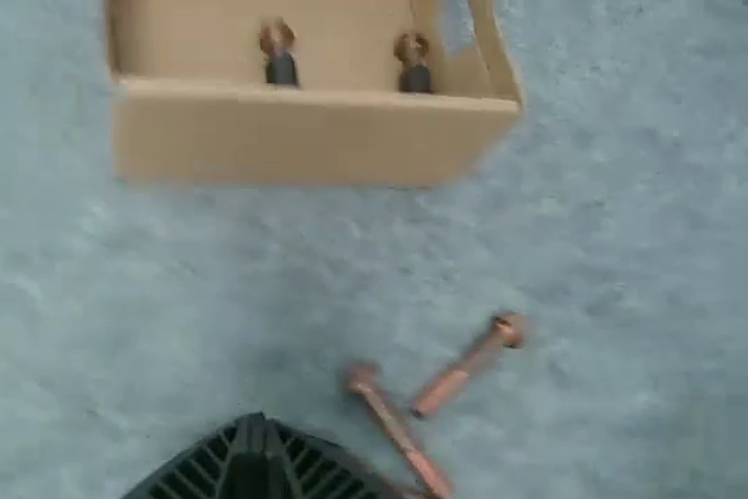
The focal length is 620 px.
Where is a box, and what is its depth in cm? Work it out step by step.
Location: (198, 115)
Opposite edges: (117, 90), (520, 90)
Size in pixels = 520 - 117 = 403 px
Real size ≈ 19.0 cm
Depth = focal length × real size / size in pixels = 620 × 19.0 / 403 = 29.2 cm
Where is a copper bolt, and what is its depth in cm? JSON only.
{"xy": [506, 330], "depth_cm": 31.8}
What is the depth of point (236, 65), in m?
0.348
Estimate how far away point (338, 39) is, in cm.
37.5
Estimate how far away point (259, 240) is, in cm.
31.5
